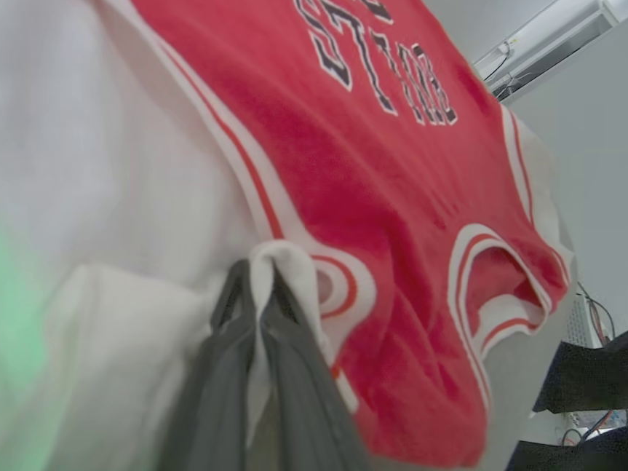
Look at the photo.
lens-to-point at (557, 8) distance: 1.120 meters
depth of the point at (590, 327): 1.218 meters
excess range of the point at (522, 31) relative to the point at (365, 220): 1.026 meters
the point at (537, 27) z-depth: 1.172 meters
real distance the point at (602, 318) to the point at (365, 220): 1.440 meters
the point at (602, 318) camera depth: 1.247 meters
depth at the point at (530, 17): 1.090 meters
